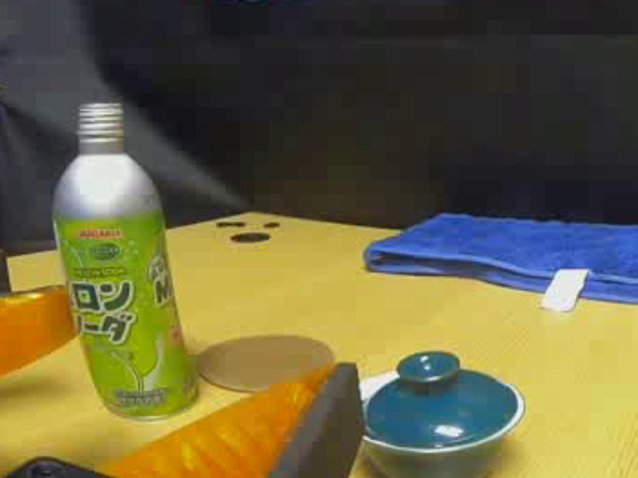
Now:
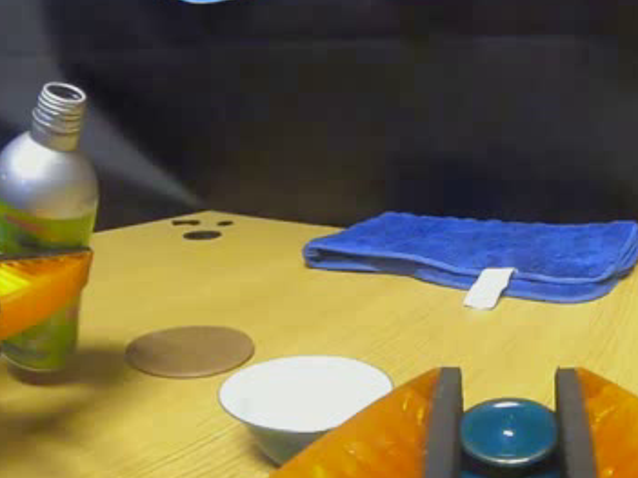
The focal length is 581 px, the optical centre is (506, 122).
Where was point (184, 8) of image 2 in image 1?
[233, 4]
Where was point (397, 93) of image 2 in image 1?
[459, 92]
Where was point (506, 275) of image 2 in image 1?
[580, 276]
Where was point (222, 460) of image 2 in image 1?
out of view
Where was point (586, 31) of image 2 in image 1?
out of view
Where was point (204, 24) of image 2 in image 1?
[254, 21]
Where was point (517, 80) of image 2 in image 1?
[583, 80]
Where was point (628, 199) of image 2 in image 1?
out of view
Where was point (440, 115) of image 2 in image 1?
[504, 114]
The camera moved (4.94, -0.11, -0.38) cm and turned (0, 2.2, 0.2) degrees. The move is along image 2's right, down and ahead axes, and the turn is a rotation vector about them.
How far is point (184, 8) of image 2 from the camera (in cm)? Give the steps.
In image 1: (233, 4)
Lens distortion: too large to triangulate
Depth ≈ 76.7 cm
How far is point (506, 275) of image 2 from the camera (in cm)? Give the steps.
In image 1: (580, 276)
Lens distortion: too large to triangulate
Depth ≈ 52.4 cm
